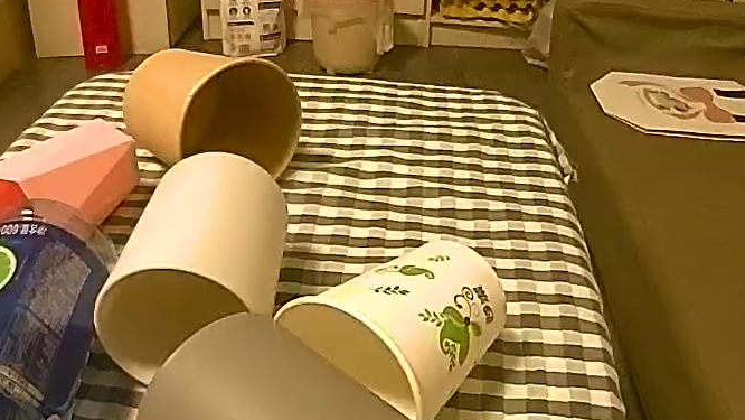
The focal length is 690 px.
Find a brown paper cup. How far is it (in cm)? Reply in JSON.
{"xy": [185, 100], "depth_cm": 37.4}
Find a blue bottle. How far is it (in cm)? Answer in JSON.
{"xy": [5, 353], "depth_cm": 22.6}
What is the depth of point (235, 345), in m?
0.223
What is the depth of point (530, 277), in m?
0.353
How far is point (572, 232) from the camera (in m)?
0.389
